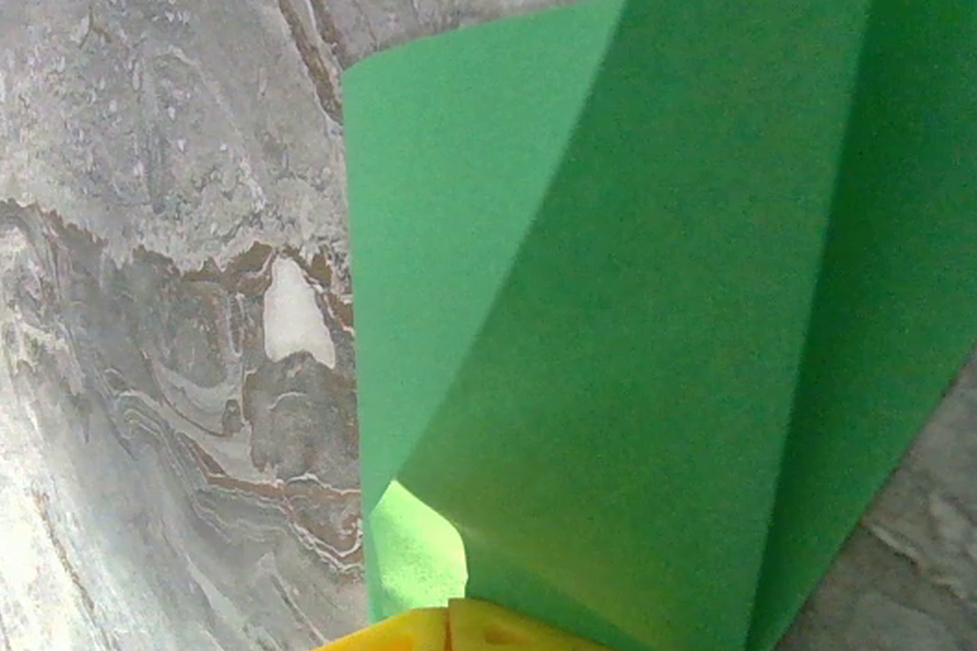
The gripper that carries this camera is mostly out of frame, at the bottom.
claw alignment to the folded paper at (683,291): 2.1 cm right, 5.0 cm up
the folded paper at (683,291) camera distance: 6.6 cm
